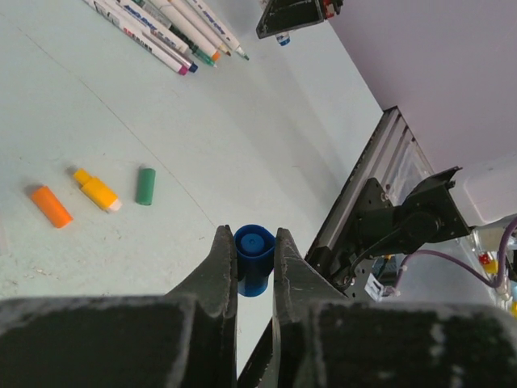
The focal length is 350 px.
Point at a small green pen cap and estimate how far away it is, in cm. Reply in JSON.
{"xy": [146, 173], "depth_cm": 29.5}
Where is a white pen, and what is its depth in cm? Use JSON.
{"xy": [217, 23], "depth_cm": 39.1}
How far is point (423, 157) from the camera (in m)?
0.707
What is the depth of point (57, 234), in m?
0.248
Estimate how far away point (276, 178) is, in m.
0.413
